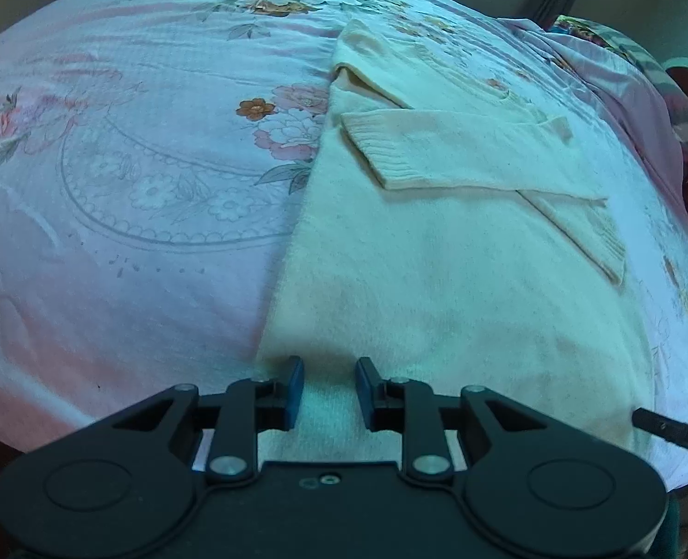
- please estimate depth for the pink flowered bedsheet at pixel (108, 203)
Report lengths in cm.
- 16.5 centimeters.
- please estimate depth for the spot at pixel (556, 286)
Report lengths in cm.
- 23.9 centimeters.
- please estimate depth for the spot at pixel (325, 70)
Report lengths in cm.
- 30.6 centimeters.
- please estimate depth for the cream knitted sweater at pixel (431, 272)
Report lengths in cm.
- 20.1 centimeters.
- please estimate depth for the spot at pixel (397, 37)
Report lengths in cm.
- 40.9 centimeters.
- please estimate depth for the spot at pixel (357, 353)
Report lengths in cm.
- 16.3 centimeters.
